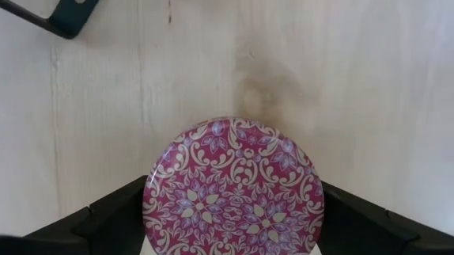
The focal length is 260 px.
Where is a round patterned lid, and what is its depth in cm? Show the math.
Position in the image: (233, 196)
Endpoints: (143, 200), (323, 200)
Size in the image = 323 − 143 = 180 px
Actual size ≈ 5.8 cm
Depth = focal length × actual size ÷ size in the image = 260 × 5.8 ÷ 180 = 8.4 cm
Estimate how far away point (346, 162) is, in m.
0.139
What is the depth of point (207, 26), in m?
0.127
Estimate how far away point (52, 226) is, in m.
0.063
